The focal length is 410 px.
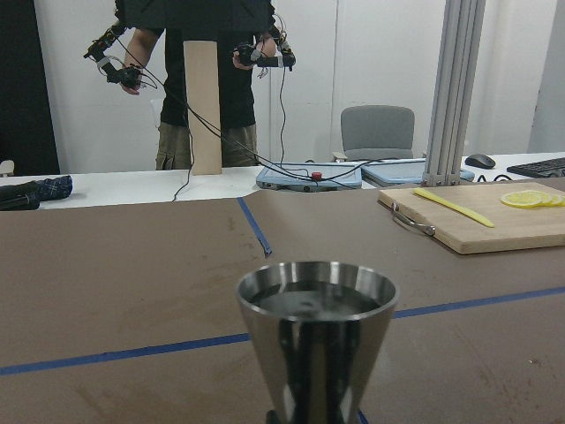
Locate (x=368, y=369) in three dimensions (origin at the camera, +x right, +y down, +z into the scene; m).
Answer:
(0.039, 0.071, 0.189)

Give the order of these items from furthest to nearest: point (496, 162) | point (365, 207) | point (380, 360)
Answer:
point (496, 162) > point (365, 207) > point (380, 360)

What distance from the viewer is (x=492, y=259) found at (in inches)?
19.66

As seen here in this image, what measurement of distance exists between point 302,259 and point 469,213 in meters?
0.271

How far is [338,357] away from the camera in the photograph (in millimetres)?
174

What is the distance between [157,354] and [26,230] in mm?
369

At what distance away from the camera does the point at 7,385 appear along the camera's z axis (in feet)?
0.958

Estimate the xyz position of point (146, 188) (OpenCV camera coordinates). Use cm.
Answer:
(-38.3, -7.3, 115.6)

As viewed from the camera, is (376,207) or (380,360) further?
(376,207)

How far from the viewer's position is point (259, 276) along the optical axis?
0.224m

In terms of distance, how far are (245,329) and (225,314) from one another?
3.3 cm

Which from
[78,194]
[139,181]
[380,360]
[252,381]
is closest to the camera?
[252,381]

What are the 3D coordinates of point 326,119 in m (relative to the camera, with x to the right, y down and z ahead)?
(0.288, -0.632, 2.742)

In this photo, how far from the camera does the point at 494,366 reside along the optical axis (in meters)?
0.318

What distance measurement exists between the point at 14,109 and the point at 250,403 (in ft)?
7.743

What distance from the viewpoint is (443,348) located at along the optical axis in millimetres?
338

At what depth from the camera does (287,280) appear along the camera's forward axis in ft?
0.754

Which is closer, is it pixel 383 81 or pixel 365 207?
pixel 365 207

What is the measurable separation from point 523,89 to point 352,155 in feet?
3.594

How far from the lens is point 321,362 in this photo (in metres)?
0.174

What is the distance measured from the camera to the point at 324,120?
8.990ft

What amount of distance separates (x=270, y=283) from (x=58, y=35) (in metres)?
2.478

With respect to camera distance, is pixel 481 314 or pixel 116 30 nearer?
pixel 481 314
